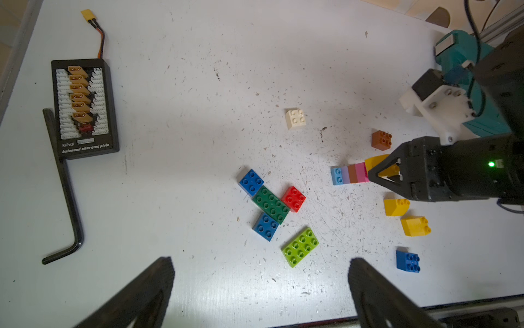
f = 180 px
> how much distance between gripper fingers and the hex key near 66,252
around 305 millimetres
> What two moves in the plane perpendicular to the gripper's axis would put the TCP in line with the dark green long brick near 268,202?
13 millimetres to the right and 109 millimetres down
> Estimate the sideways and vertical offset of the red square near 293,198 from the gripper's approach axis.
57 millimetres to the right and 107 millimetres down
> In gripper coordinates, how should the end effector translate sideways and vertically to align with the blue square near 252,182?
15 millimetres to the left and 77 millimetres down
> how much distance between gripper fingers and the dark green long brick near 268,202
around 220 millimetres
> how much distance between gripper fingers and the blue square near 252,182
around 213 millimetres
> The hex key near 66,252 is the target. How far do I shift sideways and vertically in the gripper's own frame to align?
260 millimetres to the left and 120 millimetres down
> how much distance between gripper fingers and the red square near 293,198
around 231 millimetres
